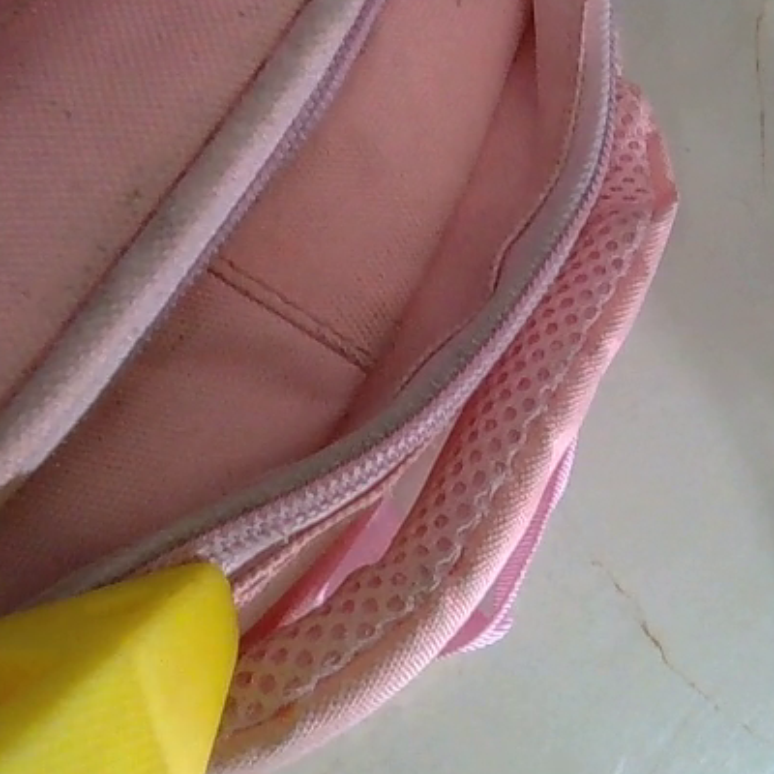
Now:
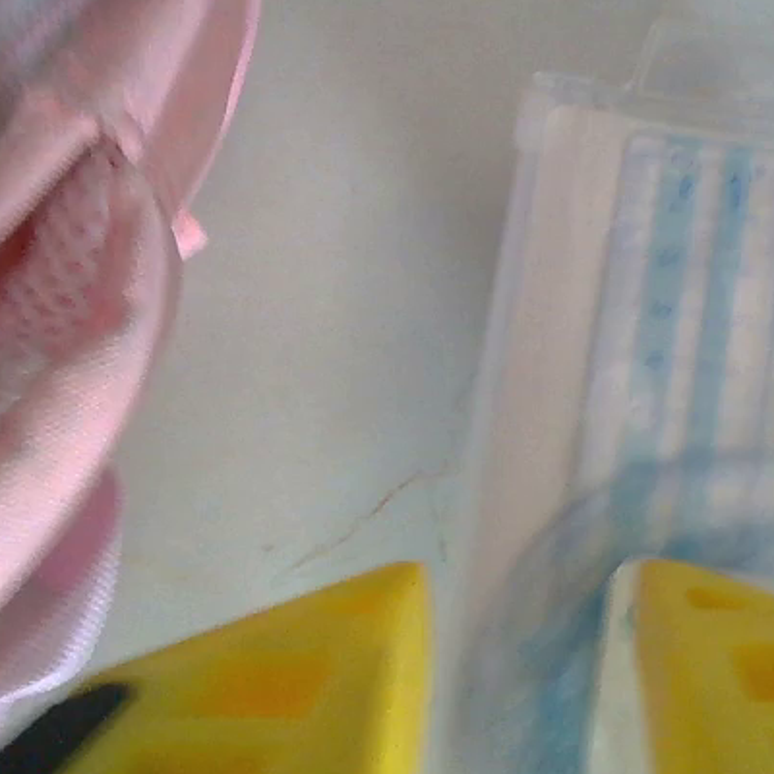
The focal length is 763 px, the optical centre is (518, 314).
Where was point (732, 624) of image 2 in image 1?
on the gripper
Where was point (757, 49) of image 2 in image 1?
out of view
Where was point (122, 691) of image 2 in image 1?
on the gripper
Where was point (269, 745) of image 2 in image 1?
on the gripper
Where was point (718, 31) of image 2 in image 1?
out of view
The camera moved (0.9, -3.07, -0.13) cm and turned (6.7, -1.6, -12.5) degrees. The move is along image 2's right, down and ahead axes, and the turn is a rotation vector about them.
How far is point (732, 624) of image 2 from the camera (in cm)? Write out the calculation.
Same point in image 1: it moves with the camera, so can't triangulate
Depth ≈ 7.3 cm
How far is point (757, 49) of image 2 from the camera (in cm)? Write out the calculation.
Same point in image 1: out of view, so can't triangulate
Depth ≈ 27.5 cm
